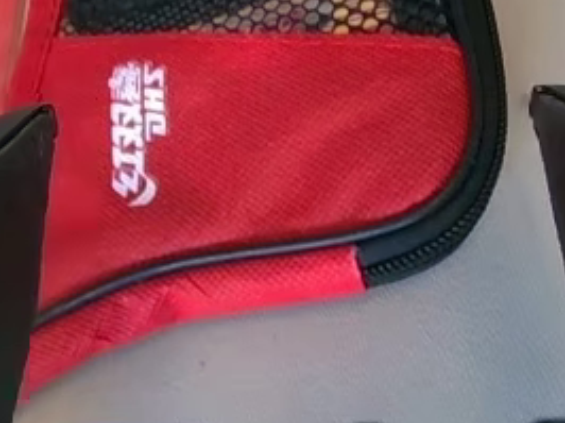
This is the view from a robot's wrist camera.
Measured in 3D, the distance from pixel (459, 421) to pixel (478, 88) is 6.3 cm.
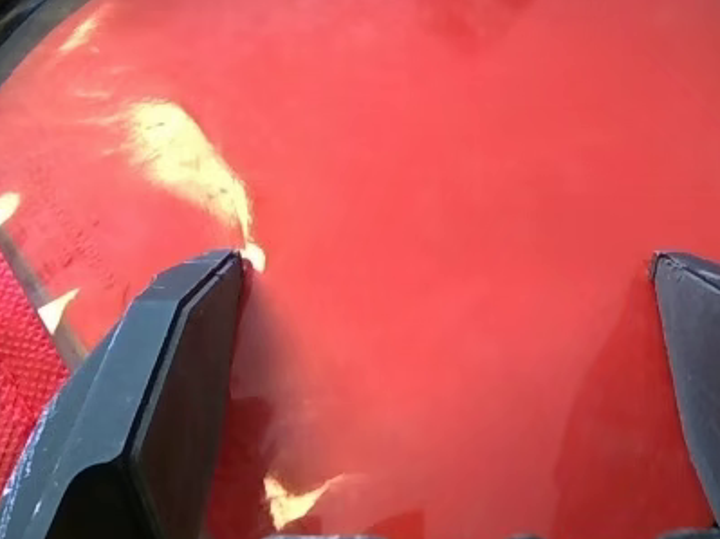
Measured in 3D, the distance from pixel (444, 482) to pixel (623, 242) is 5.5 cm.
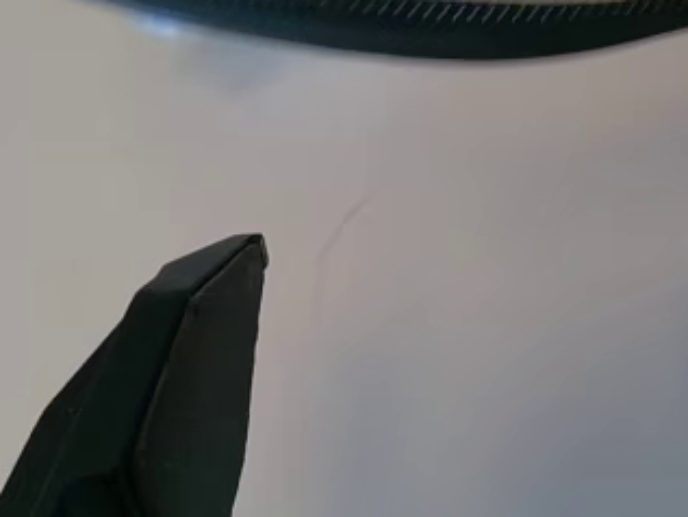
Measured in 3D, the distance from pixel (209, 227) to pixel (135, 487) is 12.0 cm.
